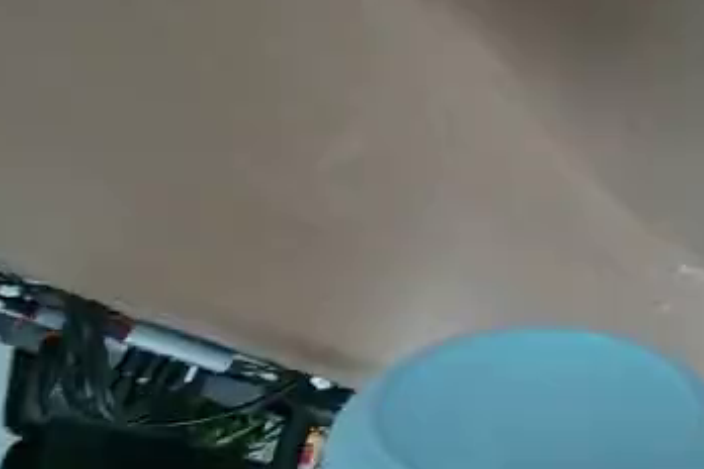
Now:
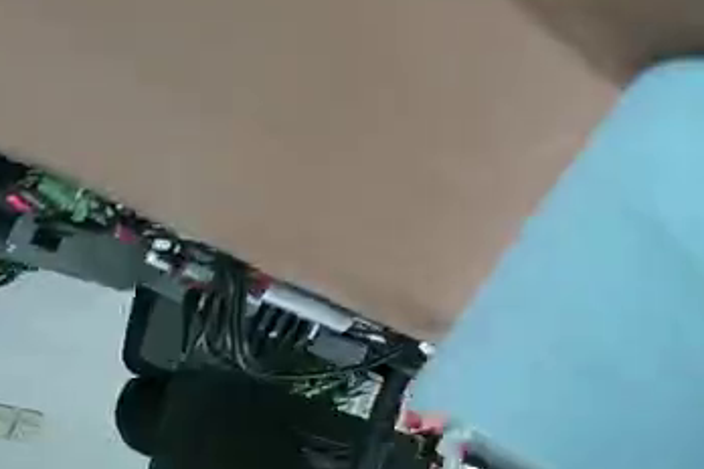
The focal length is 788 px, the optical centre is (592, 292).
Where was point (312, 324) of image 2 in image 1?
[189, 366]
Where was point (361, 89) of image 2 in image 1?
[125, 87]
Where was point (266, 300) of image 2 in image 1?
[131, 344]
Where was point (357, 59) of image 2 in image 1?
[103, 49]
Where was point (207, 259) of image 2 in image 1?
[57, 304]
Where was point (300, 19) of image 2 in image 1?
[17, 0]
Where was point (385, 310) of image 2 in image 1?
[262, 345]
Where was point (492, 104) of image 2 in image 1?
[269, 93]
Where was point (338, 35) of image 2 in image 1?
[69, 18]
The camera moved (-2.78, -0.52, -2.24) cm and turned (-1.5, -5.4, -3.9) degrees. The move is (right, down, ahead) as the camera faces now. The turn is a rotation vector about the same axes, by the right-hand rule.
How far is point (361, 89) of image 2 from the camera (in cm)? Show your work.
In image 1: (125, 87)
Lens distortion: small
Without the rotation = (125, 87) rotated by (1.5, 5.4, 3.9) degrees = (232, 48)
Disparity in x = 232 - 361 = -129 px
Pixels from centre = 232 - 592 = -360 px
Depth = (focal length * move right - pixels from centre * move ahead) / disparity = (788 * (-2.78) - (-360) * (-2.24)) / (-129) = (-2190.64 - 806.4) / (-129) = -2997.04 / (-129) = 23.2 cm
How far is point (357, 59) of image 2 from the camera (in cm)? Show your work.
In image 1: (103, 49)
Lens distortion: small
Without the rotation = (103, 49) rotated by (1.5, 5.4, 3.9) degrees = (214, 10)
Disparity in x = 214 - 357 = -143 px
Pixels from centre = 214 - 592 = -378 px
Depth = (focal length * move right - pixels from centre * move ahead) / disparity = (788 * (-2.78) - (-378) * (-2.24)) / (-143) = (-2190.64 - 846.72) / (-143) = -3037.36 / (-143) = 21.2 cm
